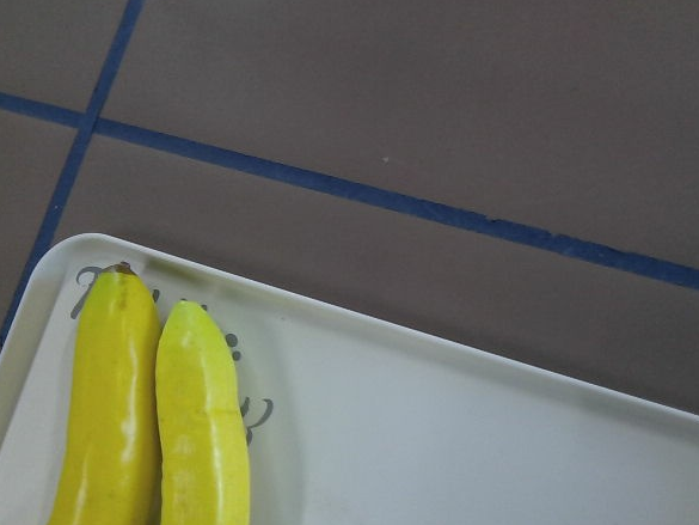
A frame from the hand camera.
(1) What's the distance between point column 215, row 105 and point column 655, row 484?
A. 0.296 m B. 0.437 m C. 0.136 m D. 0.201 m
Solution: A.
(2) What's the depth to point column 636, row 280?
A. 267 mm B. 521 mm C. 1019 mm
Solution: A.
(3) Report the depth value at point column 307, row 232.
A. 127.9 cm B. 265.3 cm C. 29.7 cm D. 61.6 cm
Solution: C.
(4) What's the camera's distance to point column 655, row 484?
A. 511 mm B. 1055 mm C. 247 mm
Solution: C.
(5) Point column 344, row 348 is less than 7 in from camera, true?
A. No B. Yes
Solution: A.
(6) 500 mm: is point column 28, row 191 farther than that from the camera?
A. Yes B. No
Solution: B.
